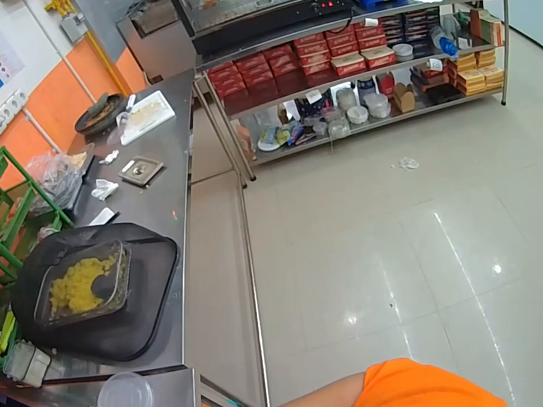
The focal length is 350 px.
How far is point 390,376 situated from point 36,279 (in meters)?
0.88

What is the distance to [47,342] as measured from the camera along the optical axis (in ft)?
2.30

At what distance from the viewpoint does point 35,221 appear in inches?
39.99

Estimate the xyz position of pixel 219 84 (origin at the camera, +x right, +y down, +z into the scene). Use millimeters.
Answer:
(-296, -715, 2003)

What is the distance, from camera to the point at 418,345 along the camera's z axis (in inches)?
48.44

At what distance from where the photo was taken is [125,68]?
7.478ft

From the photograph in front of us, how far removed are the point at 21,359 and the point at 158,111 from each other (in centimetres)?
105.8

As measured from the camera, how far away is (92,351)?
2.389 ft

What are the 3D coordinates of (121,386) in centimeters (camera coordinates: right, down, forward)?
(-29.0, 36.5, 58.0)

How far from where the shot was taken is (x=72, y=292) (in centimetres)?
75.2

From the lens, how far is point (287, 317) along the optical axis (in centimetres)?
153.6

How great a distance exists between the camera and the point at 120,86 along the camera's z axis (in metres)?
2.20

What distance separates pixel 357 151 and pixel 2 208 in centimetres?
186.6

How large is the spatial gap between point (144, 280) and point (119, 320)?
12.3 cm

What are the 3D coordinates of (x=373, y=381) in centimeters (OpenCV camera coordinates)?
(11.4, 18.5, 32.8)

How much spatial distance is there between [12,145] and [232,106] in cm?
122.4

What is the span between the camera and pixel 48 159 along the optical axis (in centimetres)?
108.9
